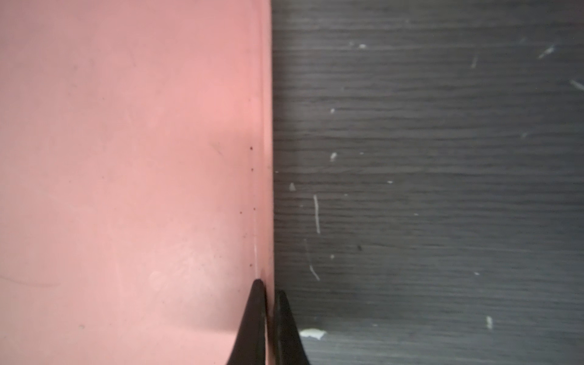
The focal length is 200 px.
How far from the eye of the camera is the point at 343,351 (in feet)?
0.33

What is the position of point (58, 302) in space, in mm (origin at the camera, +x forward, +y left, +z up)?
(99, 108, -54)

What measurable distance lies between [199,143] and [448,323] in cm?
13.6

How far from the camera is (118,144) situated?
0.284ft

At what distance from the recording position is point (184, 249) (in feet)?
0.31

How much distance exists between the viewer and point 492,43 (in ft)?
0.25

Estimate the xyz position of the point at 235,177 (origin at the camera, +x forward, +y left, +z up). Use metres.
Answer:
(0.089, 0.019, 0.003)

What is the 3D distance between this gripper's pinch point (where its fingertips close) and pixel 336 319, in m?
0.03

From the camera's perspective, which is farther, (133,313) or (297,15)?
(133,313)

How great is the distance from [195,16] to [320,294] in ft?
0.40

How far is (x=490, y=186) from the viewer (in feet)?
0.28

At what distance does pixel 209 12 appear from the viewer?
7.8 cm

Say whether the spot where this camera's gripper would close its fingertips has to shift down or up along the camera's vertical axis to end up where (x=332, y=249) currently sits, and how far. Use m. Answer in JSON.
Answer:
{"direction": "up", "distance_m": 0.023}

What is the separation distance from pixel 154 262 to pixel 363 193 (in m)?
0.10

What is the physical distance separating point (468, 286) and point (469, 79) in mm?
83

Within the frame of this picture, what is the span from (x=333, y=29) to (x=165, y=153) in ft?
0.27

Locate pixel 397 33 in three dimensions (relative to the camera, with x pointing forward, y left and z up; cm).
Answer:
(7.8, -4.5, 5.4)

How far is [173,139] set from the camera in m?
0.09

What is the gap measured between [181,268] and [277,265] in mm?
44

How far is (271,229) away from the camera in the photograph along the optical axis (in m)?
0.09

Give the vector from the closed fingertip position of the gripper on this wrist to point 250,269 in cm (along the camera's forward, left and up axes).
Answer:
(0.2, 1.3, 1.3)

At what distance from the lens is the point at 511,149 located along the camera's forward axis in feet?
0.27

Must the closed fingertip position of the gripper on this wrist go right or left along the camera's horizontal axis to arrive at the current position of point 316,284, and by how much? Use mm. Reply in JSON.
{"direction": "right", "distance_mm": 18}
